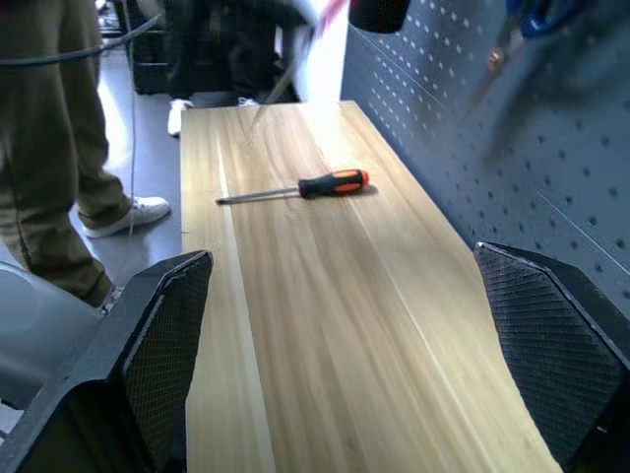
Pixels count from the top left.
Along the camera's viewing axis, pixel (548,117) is 11.7 inches out.
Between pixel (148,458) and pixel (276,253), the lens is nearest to pixel (148,458).
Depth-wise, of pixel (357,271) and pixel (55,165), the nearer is pixel (357,271).
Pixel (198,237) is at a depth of 15.6 inches.
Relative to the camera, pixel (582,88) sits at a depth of 10.5 inches.
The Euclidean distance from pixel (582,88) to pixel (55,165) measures 34.8 inches.
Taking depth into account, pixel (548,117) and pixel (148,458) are 13.3 inches apart.
